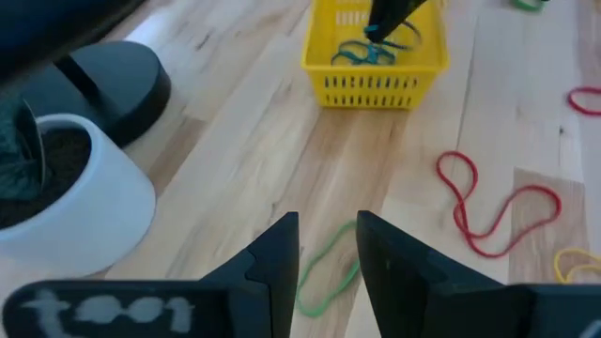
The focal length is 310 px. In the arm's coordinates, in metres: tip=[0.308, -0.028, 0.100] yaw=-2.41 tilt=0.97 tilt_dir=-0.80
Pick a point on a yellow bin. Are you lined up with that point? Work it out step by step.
Yellow bin: pixel (362, 85)
Going straight down, the gripper lands at: (328, 299)
Offset right in the picture ≈ 0.036 m
Offset up in the picture ≈ 0.158 m
Picture right, in the arm's axes = (cos(yaw), sin(yaw)) = (cos(-2.41), sin(-2.41)) = (-0.744, -0.668)
Picture up, in the arm's axes = (-sin(yaw), cos(yaw)) = (0.668, -0.744)
Move = offset right * picture right + offset up * picture up = 0.036 * (-0.744, -0.668) + 0.158 * (0.668, -0.744) = (0.079, -0.142) m
Goal = tip + move = (0.308, -0.028) + (0.079, -0.142) = (0.387, -0.170) m
Distance to move = sqrt(0.079^2 + (-0.142)^2) = 0.162 m
Lined up (within 0.02 m)? 0.162 >= 0.02, so no
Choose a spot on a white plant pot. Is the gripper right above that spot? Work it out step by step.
White plant pot: pixel (69, 242)
Going straight down, the gripper lands at: (328, 299)
Offset right in the picture ≈ -0.160 m
Offset up in the picture ≈ 0.027 m
Picture right, in the arm's axes = (cos(yaw), sin(yaw)) = (cos(-2.41), sin(-2.41)) = (-0.744, -0.668)
Picture up, in the arm's axes = (-sin(yaw), cos(yaw)) = (0.668, -0.744)
Move = offset right * picture right + offset up * picture up = -0.160 * (-0.744, -0.668) + 0.027 * (0.668, -0.744) = (0.137, 0.087) m
Goal = tip + move = (0.308, -0.028) + (0.137, 0.087) = (0.445, 0.059) m
Distance to move = sqrt(0.137^2 + 0.087^2) = 0.162 m
Lined up (within 0.02 m)? 0.162 >= 0.02, so no
